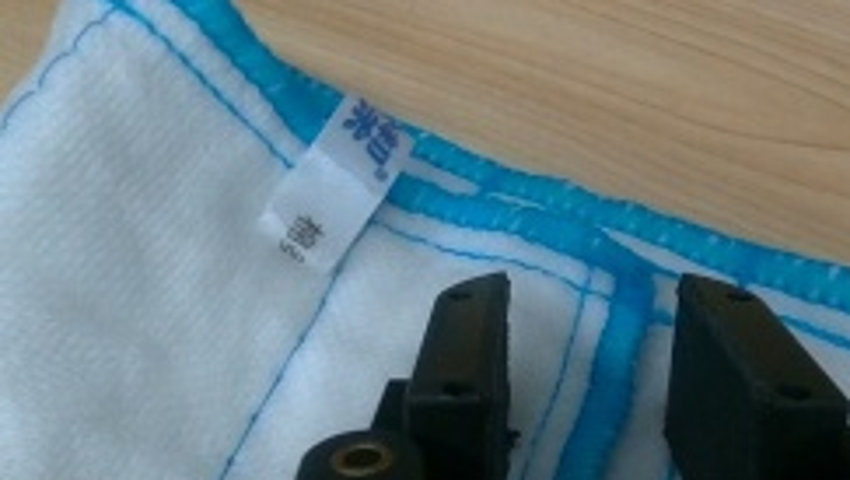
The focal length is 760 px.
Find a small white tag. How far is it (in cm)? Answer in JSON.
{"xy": [330, 194], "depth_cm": 11.1}
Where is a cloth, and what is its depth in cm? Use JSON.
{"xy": [117, 348], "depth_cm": 10.1}
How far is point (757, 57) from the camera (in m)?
0.144
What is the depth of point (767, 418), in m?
0.070
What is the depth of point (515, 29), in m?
0.151
